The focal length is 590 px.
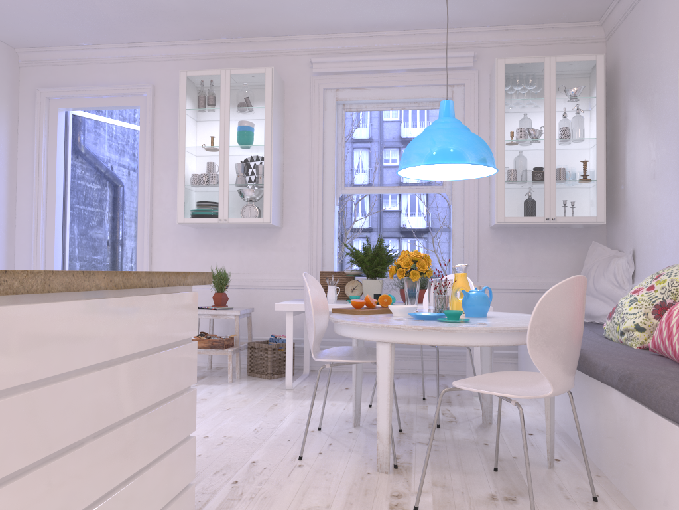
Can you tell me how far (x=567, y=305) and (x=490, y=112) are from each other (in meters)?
3.36

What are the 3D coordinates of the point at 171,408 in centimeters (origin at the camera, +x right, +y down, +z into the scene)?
(-50, 45, 174)

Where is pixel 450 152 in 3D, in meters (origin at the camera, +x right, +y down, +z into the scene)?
(0.58, -0.53, 3.06)

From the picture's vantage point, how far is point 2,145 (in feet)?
17.7

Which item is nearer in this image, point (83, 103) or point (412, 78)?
point (412, 78)

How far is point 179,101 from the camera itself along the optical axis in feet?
16.4

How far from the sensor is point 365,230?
8492 millimetres

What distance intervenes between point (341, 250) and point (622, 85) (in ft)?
11.3

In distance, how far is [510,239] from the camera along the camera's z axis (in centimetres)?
496

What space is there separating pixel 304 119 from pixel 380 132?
2.25ft

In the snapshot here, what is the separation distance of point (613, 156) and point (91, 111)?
5301 mm

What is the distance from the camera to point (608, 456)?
2442mm

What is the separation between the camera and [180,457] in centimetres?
181

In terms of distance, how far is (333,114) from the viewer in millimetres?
5236

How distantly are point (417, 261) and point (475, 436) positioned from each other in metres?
0.96

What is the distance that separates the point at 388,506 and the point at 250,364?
2810mm

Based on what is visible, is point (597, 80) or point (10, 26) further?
point (10, 26)

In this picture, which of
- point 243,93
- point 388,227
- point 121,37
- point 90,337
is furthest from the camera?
point 388,227

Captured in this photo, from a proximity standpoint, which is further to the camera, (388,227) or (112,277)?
(388,227)

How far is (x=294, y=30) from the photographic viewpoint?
5081mm

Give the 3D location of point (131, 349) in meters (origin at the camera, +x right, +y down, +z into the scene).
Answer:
(-0.53, 0.24, 1.50)

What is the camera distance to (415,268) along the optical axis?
309 cm

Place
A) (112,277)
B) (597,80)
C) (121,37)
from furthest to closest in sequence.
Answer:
(121,37) > (597,80) > (112,277)
